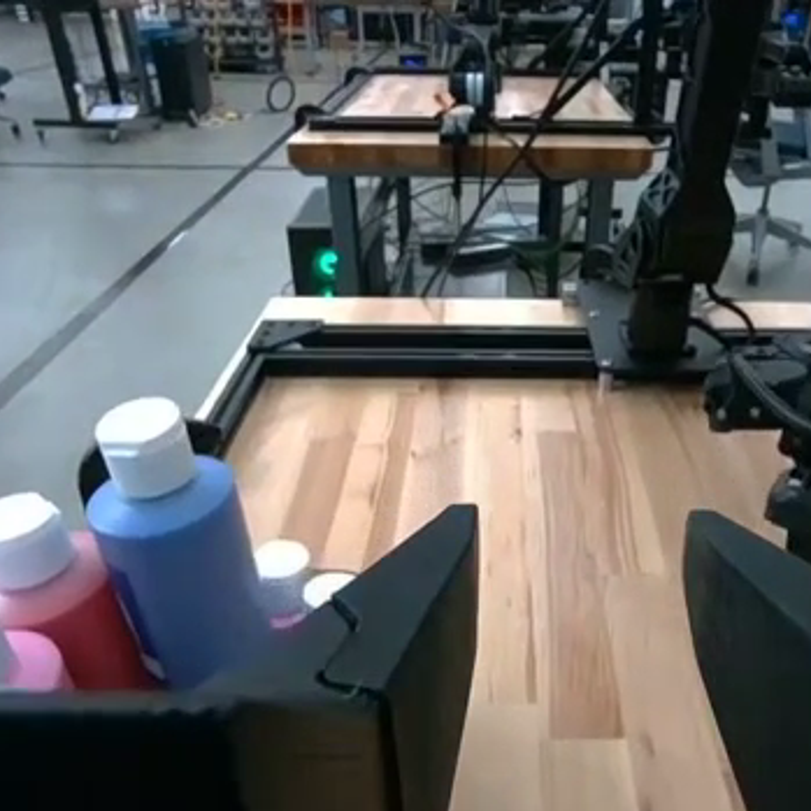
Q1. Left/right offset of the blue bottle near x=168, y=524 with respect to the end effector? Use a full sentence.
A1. The sideways correction needed to align the end effector with the blue bottle near x=168, y=524 is 5.0 inches to the left.

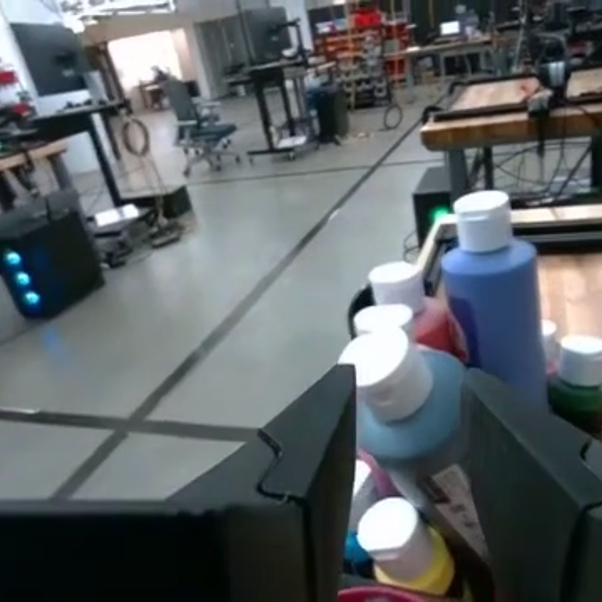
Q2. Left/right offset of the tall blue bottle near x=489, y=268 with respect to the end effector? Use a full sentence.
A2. The sideways correction needed to align the end effector with the tall blue bottle near x=489, y=268 is 1.9 inches to the right.

